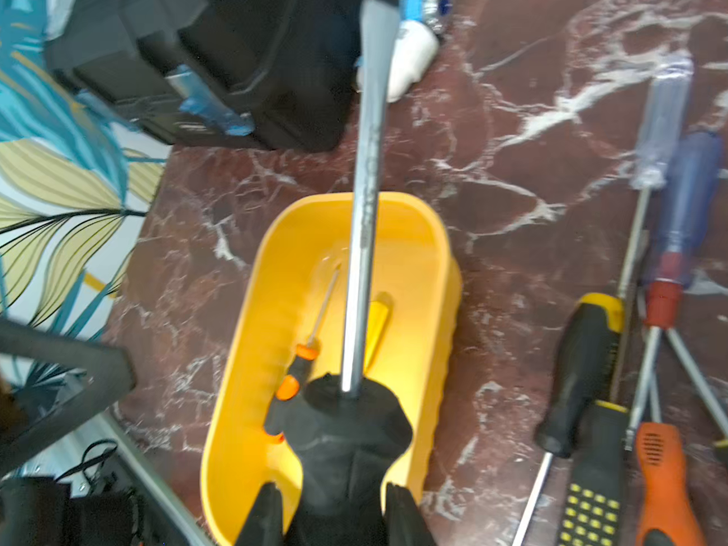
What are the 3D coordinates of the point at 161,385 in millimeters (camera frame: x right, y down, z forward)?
(-250, 129, 441)

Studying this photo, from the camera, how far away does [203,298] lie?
44.3cm

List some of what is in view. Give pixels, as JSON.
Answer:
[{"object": "screwdriver", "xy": [345, 425]}]

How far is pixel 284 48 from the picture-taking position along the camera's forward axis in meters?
0.300

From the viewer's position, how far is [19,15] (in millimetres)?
471

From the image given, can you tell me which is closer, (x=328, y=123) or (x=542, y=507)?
(x=542, y=507)

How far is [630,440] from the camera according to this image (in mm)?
199

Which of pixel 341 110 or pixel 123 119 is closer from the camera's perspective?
pixel 341 110

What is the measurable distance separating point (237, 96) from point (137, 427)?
0.384m

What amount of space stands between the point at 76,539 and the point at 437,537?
0.331m

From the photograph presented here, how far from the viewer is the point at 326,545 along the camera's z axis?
6.8 cm

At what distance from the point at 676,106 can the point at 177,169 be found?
57.2 cm

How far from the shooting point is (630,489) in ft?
0.666

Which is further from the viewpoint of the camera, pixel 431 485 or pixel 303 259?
pixel 303 259

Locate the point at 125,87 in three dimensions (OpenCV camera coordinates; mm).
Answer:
(-262, -188, 405)

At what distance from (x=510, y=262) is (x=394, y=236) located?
8.7 centimetres

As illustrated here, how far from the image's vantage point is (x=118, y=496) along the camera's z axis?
0.371m

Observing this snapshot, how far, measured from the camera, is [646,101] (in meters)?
0.255
